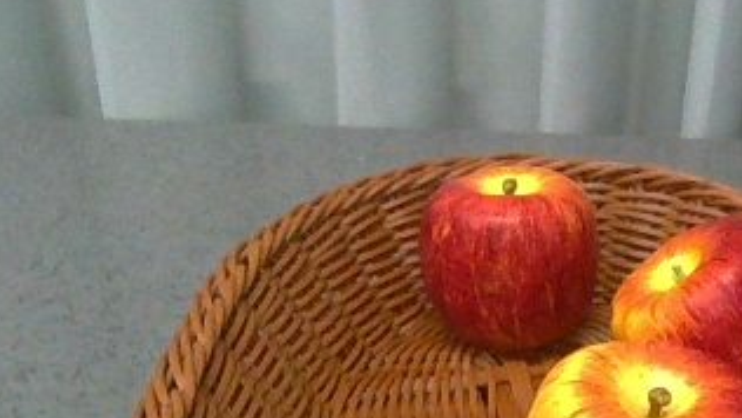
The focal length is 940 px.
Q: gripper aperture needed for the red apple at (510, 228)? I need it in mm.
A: Somewhere near 66 millimetres.
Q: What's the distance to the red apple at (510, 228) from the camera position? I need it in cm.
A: 34.0 centimetres or so.
